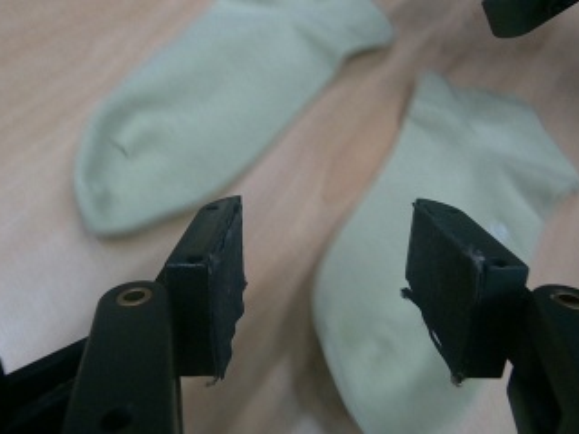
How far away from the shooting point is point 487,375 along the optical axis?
0.258 feet

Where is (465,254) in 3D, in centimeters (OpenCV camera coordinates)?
(3.5, 0.7, 7.8)

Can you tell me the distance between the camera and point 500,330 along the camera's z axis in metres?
0.075

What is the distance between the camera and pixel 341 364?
0.143 metres

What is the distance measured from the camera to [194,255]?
2.99 inches

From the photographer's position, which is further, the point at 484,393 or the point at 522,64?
the point at 522,64

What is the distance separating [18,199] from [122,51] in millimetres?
85

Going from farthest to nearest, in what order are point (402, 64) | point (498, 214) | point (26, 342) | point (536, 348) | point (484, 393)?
point (402, 64)
point (498, 214)
point (484, 393)
point (26, 342)
point (536, 348)

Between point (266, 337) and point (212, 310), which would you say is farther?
point (266, 337)

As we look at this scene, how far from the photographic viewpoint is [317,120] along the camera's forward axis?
0.191 metres

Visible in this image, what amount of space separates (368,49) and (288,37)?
0.046 m

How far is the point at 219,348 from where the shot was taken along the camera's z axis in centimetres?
8.0

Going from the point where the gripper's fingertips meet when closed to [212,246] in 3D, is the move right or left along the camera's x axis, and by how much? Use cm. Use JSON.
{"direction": "left", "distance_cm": 2.6}

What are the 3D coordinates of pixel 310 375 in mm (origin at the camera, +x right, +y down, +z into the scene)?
(8, 58, 143)

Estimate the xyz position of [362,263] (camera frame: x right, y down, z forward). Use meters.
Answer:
(0.030, 0.019, 0.162)

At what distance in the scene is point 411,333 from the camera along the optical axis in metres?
0.152

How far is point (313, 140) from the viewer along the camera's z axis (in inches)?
7.31

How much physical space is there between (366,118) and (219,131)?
0.241 feet

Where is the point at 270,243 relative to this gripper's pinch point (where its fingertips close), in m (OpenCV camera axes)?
(-0.019, 0.004, 0.049)

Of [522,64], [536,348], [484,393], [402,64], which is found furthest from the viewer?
[522,64]

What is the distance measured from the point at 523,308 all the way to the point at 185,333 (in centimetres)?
6.4

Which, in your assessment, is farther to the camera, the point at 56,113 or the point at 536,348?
the point at 56,113

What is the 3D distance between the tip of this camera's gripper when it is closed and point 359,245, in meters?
0.057

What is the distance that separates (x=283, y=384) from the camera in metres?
0.141

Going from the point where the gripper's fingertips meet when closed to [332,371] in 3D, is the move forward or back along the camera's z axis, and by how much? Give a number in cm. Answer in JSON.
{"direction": "forward", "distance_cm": 2.8}

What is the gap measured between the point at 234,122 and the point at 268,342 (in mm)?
100

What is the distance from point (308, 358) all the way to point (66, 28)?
0.188 meters
